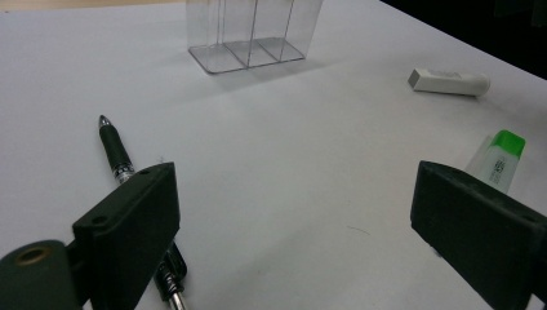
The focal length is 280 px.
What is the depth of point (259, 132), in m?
0.229
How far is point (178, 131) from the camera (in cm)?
21.2
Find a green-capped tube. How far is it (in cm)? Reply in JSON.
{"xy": [501, 158], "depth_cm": 24.0}
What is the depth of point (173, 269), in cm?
13.8
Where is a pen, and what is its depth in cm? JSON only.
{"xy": [116, 151], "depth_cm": 17.8}
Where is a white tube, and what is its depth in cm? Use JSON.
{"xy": [449, 82], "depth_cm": 31.9}
